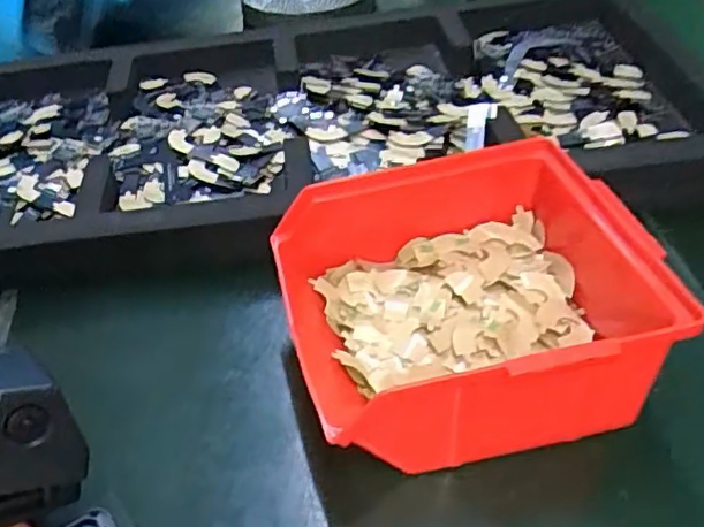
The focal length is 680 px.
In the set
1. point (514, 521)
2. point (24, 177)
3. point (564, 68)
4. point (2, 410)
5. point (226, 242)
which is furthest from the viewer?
point (564, 68)

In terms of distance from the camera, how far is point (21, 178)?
1.287 feet

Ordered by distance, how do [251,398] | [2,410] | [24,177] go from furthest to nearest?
1. [24,177]
2. [251,398]
3. [2,410]

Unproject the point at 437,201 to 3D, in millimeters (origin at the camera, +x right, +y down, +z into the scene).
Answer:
(38, -28, 321)

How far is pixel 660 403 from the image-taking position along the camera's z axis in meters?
0.292

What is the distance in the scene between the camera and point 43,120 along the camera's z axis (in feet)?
1.477

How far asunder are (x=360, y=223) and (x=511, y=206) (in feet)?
0.239

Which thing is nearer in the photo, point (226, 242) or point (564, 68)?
point (226, 242)

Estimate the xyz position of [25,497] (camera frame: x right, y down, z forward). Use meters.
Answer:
(-0.093, 0.067, 0.180)

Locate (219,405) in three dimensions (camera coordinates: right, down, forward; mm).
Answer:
(-60, 64, 298)

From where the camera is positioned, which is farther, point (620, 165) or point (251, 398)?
point (620, 165)

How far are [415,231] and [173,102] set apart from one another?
21.8cm

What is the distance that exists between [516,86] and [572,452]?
0.800 feet

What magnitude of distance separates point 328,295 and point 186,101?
0.217 meters

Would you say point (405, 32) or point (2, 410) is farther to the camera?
point (405, 32)

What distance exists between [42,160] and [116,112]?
6.9cm

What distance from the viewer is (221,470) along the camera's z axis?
27.4cm

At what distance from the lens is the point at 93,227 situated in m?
0.344

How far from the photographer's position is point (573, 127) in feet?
1.341

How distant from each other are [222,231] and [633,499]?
216mm

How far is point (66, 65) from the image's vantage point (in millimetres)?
483

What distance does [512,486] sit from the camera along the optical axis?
0.884 feet

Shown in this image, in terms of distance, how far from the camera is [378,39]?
19.25 inches
